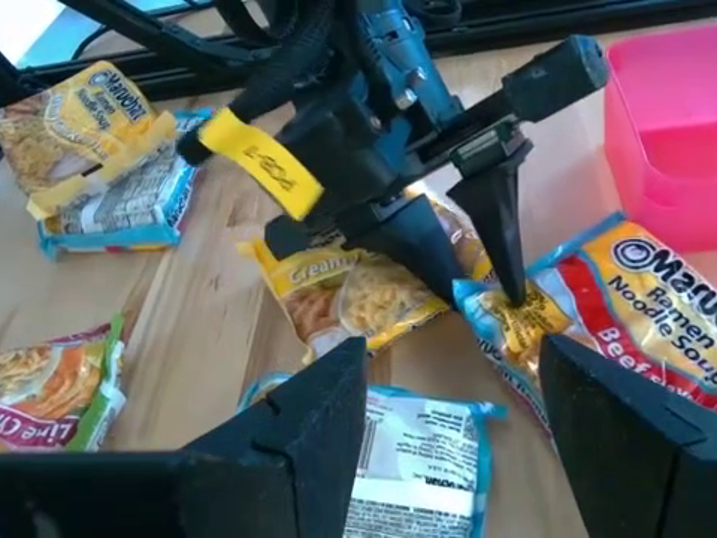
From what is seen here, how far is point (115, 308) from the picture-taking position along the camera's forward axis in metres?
0.352

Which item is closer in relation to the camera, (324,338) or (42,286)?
(324,338)

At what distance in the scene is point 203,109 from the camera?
1.458 ft

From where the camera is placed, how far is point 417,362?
267 millimetres

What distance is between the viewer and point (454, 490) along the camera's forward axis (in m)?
0.195

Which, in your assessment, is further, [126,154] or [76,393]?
[126,154]

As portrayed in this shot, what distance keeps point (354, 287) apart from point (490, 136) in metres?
0.114

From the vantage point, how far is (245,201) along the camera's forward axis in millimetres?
384

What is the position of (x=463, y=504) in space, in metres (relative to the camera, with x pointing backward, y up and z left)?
(-0.192, -0.096, -0.043)

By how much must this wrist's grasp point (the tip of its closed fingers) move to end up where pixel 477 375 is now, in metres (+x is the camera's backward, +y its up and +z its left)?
(-0.146, -0.038, -0.041)

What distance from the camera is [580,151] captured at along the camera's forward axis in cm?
32.6

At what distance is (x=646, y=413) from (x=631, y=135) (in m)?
0.227

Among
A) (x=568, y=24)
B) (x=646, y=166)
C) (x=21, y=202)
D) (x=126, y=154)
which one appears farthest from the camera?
(x=21, y=202)

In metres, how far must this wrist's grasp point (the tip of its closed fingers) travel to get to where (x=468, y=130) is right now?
0.130

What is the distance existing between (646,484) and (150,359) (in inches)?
12.13

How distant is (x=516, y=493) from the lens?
215 millimetres

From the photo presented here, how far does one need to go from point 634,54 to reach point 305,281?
9.70 inches

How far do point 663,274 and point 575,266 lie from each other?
0.042 meters

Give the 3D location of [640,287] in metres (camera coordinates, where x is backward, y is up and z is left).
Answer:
(-0.223, -0.009, -0.138)

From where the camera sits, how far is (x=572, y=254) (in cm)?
24.6

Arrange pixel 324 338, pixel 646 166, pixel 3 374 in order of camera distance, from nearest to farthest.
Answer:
pixel 646 166, pixel 324 338, pixel 3 374

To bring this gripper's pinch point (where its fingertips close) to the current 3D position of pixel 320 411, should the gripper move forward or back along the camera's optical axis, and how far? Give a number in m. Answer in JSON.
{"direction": "back", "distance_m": 0.037}

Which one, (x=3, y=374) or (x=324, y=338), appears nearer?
(x=324, y=338)

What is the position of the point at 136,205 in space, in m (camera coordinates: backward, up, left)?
(-0.366, 0.046, 0.158)

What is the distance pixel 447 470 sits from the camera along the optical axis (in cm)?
20.1

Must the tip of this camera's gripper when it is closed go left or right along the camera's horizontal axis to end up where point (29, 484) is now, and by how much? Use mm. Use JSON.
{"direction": "left", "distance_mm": 47}

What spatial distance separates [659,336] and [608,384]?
163 mm
